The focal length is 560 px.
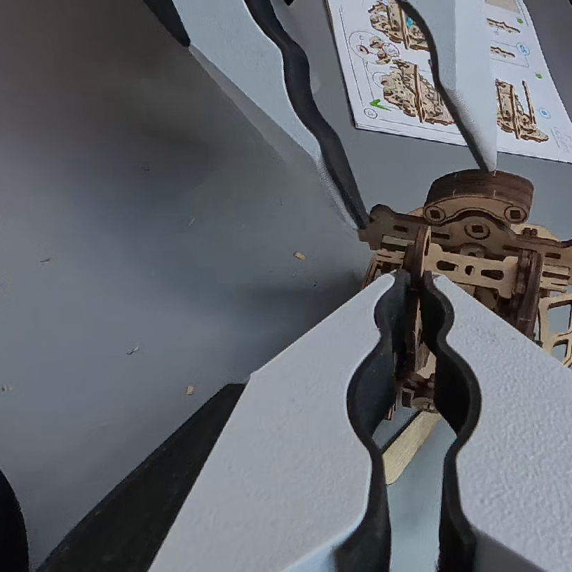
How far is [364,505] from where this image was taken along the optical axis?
0.236ft

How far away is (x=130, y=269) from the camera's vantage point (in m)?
0.199

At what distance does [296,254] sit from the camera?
216 mm

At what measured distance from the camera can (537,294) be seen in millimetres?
136

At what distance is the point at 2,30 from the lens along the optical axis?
24.0 cm

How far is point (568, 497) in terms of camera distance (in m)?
0.066
